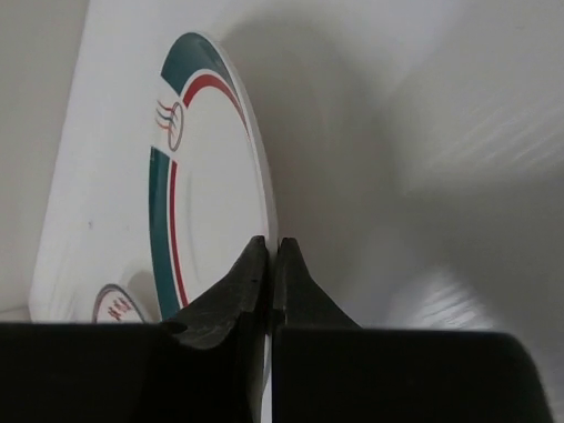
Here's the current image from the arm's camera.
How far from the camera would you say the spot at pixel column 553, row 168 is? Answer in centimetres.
10.7 cm or so.
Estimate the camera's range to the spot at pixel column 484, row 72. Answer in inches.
Estimated at 4.6 in.
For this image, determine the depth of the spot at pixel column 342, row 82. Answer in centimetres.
It's roughly 15.9 cm from the lens.
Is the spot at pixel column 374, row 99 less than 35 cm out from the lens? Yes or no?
yes
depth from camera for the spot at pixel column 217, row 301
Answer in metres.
Roughly 0.091 m.
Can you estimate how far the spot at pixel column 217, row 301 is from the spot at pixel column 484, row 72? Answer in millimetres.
Roughly 93 mm.
